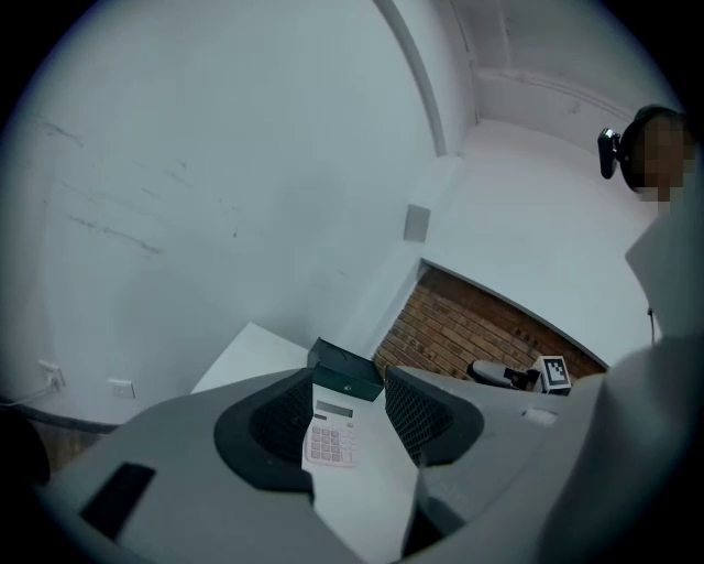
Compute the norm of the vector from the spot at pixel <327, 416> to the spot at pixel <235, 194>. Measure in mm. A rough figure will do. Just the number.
633
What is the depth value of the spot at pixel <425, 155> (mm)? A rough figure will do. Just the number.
889
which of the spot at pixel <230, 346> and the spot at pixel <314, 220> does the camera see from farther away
spot at pixel <314, 220>
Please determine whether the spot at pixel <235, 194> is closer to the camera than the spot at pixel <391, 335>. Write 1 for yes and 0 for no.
1
